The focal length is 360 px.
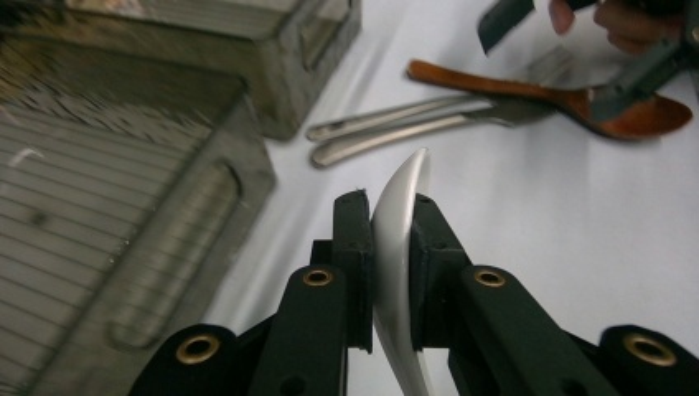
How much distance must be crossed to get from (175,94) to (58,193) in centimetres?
11.1

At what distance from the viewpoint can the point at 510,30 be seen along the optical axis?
0.737 feet

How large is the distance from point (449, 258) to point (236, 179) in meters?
0.135

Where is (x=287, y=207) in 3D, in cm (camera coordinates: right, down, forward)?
(-3.7, 0.5, 21.6)

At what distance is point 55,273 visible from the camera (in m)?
0.197

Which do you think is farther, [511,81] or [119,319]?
[511,81]

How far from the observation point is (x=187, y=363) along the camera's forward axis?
52 millimetres

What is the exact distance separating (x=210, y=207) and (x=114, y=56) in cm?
10.0

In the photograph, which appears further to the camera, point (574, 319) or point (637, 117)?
point (637, 117)

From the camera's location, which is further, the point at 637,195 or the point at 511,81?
the point at 511,81

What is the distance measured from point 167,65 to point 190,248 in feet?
0.304

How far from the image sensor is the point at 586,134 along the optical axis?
23.8 cm

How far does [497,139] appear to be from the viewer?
0.783ft

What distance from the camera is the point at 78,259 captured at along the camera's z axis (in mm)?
201

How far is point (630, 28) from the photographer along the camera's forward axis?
20.4 centimetres

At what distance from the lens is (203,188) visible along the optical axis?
15.2 cm

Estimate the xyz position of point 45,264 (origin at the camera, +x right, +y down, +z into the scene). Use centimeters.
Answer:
(-17.2, 3.8, 20.0)

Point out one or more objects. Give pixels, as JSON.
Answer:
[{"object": "white curved plastic spoon", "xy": [399, 240]}]
